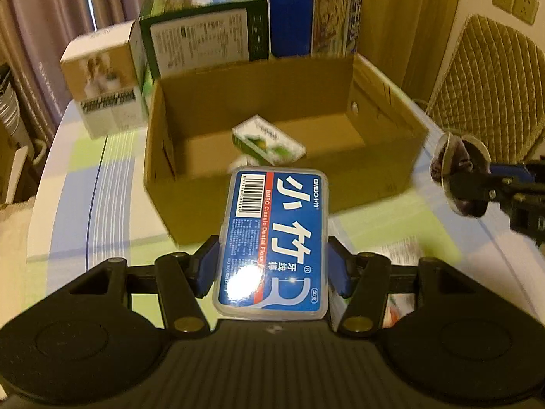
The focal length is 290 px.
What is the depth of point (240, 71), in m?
0.432
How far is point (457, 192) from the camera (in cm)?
17.6
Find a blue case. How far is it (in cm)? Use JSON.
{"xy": [272, 274], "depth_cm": 12.8}
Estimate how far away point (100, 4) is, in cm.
100.8
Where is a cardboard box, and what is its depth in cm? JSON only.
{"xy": [205, 22], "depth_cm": 39.4}
